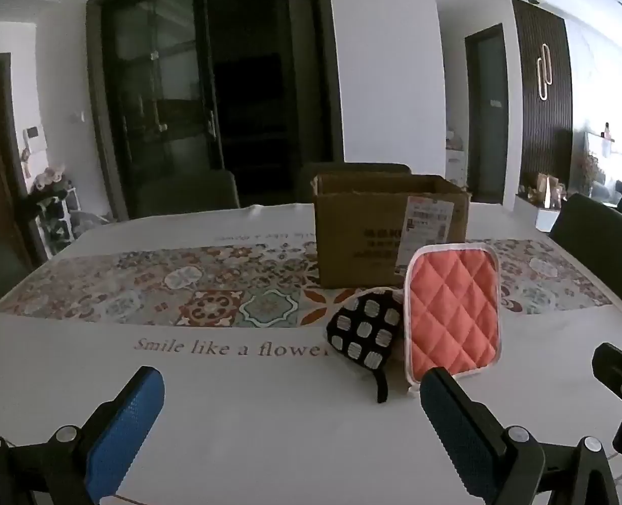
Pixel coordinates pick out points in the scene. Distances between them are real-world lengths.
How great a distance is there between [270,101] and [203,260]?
1.421 m

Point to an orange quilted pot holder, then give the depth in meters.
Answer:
[452,309], 0.303 meters

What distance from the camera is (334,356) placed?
0.353 metres

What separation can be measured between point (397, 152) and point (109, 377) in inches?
66.45

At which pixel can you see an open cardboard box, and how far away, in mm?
[389,228], 441 mm

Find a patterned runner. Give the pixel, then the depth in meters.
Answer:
(175, 286), 0.529 meters

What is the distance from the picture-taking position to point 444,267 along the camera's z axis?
0.303 meters

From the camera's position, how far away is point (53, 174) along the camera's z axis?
63.10 inches

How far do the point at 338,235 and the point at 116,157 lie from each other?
1992 millimetres

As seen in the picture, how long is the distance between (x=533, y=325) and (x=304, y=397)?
352 millimetres

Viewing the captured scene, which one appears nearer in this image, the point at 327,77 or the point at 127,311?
the point at 127,311

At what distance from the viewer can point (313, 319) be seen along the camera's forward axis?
1.390ft

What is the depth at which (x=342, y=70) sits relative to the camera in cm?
145.7

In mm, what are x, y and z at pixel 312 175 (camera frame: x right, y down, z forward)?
(5, -243, 962)

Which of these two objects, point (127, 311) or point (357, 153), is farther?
point (357, 153)

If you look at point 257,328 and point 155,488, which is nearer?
point 155,488

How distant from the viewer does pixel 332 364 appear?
34.2cm

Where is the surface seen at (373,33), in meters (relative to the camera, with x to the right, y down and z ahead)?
(0.351, -1.196, 1.355)

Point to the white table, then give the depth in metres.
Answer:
[244,442], 0.247 metres

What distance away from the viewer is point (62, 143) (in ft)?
5.263

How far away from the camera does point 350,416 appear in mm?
274
